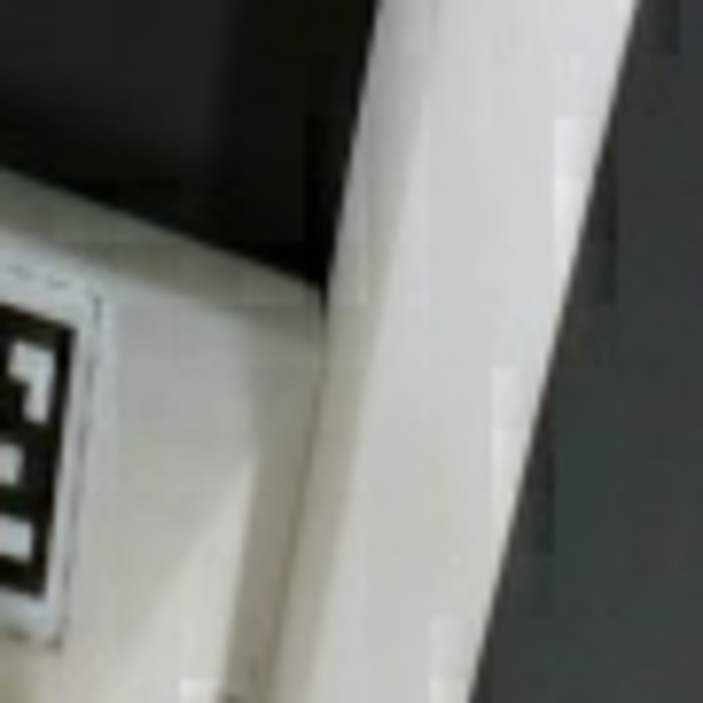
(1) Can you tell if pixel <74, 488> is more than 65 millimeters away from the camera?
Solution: yes
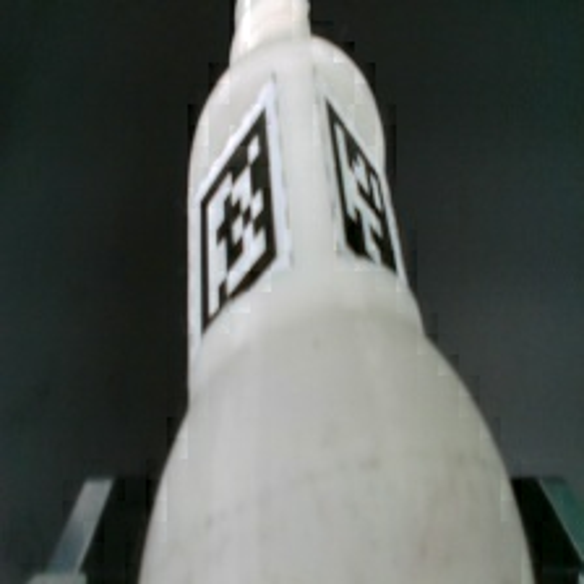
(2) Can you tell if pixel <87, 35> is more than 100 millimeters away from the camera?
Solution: yes
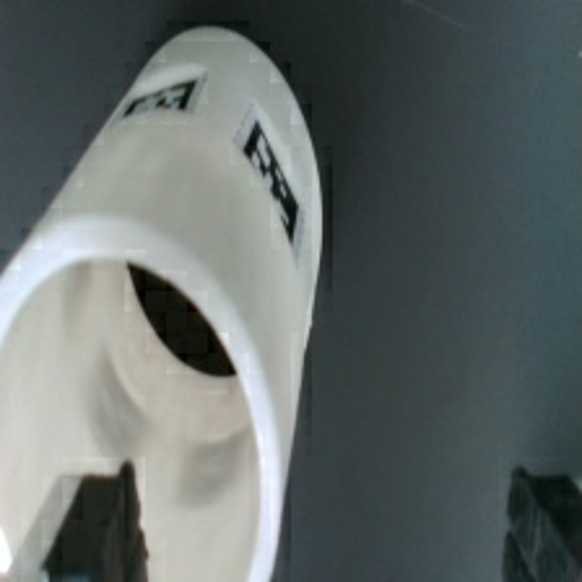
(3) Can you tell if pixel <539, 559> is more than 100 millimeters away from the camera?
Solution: no
